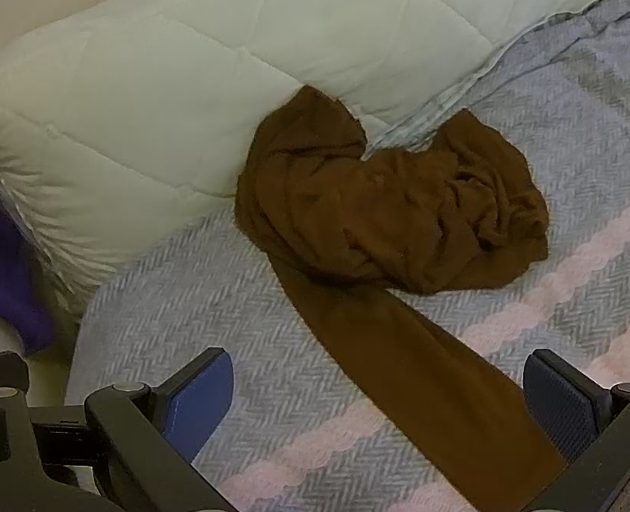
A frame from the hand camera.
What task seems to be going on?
The gripper seems to be about to pick up or fold a brown cloth on a bed.

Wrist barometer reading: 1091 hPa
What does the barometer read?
1091 hPa

Range to the brown garment located at (388, 219)? No need to be exact.
Approximately 58 cm.

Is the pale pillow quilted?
Yes, the pale pillow has quilted stitching.

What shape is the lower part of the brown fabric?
A long, flat strip

